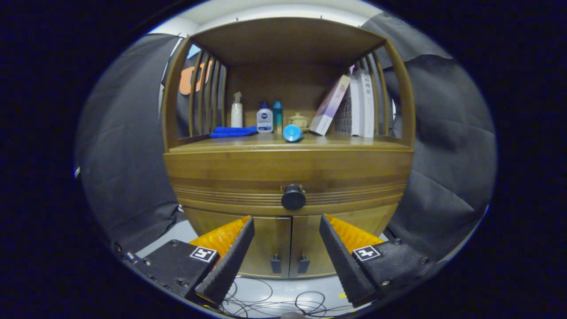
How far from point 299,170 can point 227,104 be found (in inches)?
19.46

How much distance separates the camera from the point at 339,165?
0.23 m

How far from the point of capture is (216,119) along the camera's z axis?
46.1cm

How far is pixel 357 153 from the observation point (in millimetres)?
225

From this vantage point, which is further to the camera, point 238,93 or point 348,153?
point 238,93

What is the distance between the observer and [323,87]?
506mm

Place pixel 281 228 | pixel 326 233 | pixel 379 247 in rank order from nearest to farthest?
pixel 379 247
pixel 326 233
pixel 281 228

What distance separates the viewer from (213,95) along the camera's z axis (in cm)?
41.4

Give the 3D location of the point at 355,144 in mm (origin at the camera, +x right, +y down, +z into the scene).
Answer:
(126, -37, 244)

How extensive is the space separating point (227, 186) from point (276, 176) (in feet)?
0.31

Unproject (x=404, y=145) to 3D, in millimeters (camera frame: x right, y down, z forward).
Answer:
(269, -43, 243)

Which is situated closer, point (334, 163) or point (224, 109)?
point (334, 163)

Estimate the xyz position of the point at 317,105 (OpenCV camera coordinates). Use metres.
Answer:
(0.123, -0.261, 0.529)

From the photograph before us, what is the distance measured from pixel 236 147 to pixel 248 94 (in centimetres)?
41.1

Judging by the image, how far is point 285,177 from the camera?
0.24 metres

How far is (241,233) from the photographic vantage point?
108 millimetres

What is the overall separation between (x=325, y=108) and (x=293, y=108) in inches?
7.47

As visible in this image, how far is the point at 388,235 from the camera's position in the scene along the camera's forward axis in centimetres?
63.3

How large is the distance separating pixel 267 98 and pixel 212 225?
0.54 metres

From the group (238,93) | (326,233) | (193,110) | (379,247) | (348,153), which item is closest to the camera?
(379,247)

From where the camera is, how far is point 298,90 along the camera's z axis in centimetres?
51.2

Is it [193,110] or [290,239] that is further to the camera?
[193,110]

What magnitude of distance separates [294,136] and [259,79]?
0.44m
